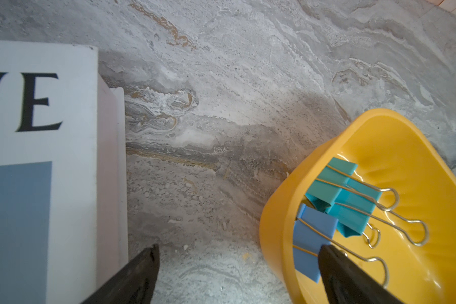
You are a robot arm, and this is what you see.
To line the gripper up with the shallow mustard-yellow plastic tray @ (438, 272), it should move 0.207 m right and 0.097 m down.
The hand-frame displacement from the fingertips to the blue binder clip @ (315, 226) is 0.062 m right, 0.027 m down and 0.039 m forward.
